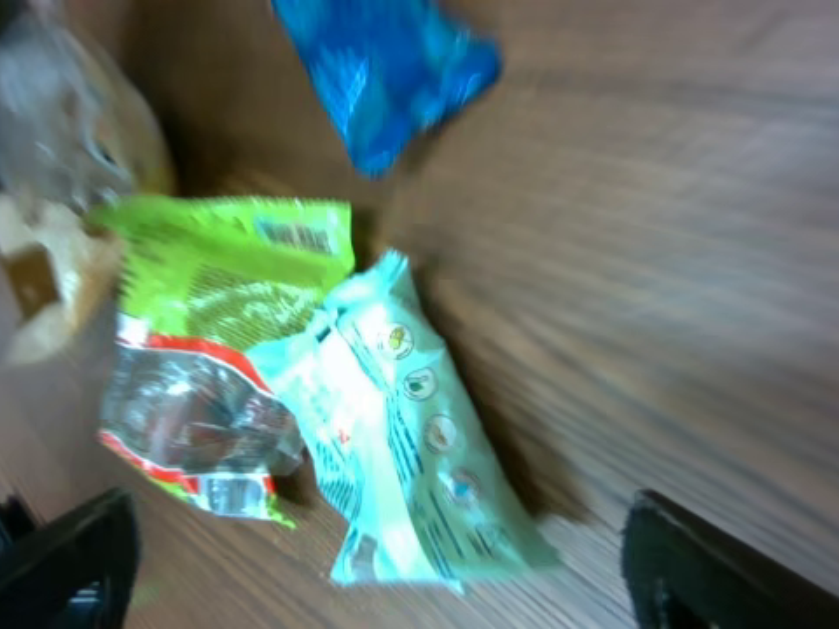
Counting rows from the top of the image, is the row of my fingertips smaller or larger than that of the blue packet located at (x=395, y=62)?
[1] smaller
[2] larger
2

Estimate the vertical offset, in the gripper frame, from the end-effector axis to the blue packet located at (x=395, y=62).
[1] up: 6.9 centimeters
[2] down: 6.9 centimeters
1

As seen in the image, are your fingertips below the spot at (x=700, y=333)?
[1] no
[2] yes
2

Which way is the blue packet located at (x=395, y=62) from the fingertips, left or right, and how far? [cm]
right: 0.5 centimeters

